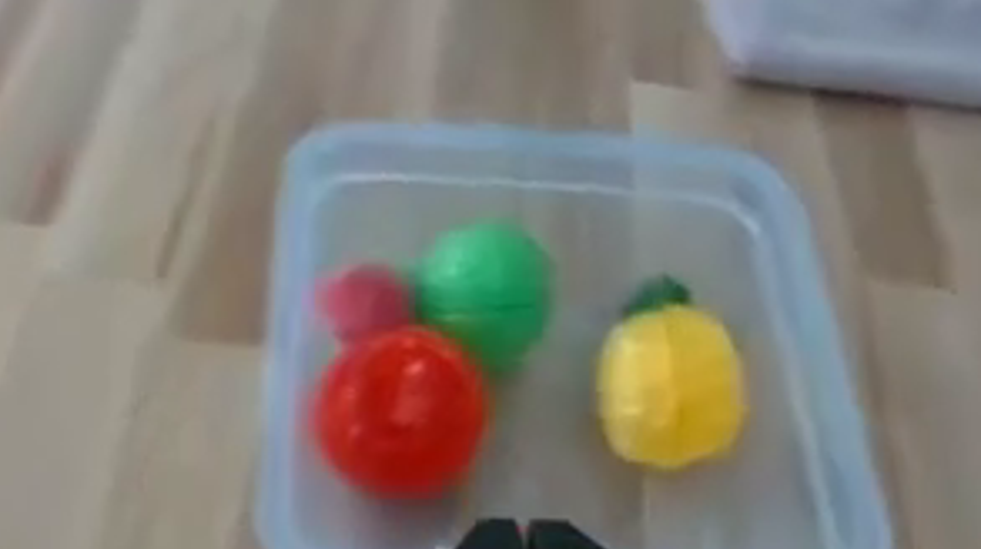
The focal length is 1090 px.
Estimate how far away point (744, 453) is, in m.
0.389
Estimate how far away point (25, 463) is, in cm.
35.9
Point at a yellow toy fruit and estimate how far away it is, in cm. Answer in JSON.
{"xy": [667, 386], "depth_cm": 35.4}
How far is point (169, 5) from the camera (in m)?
0.503
